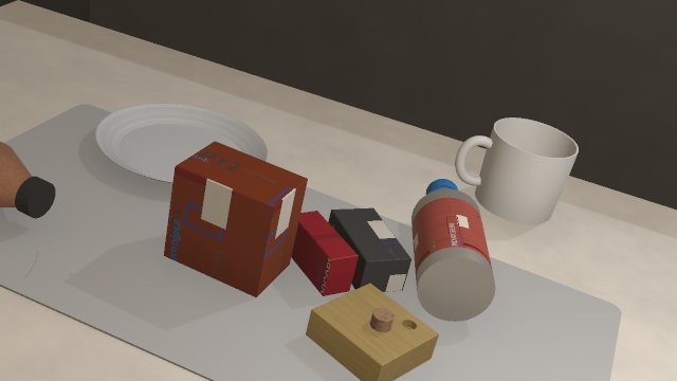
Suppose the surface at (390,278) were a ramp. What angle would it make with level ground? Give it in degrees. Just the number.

90

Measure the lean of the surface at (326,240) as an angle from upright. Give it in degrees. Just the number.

90

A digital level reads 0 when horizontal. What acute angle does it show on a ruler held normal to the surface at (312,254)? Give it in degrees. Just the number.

0

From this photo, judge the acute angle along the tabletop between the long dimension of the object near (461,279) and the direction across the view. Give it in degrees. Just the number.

88

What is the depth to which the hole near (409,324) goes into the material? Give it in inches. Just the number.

0.2

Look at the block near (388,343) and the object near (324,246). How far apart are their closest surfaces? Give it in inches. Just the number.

0.8

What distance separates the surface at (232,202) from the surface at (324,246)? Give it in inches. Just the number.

3.4

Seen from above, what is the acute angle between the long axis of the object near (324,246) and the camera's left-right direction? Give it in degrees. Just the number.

60

